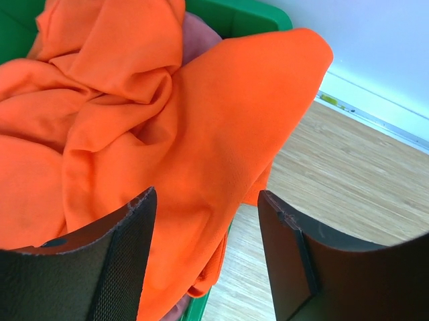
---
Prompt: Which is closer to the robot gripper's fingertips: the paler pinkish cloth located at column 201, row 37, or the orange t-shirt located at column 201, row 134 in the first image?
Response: The orange t-shirt

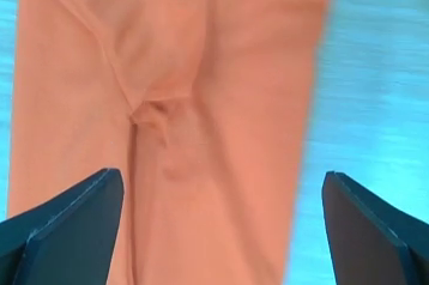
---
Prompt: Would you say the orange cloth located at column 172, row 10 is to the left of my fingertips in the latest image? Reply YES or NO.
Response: YES

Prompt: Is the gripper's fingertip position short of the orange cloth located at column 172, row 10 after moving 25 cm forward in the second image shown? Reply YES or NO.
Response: NO

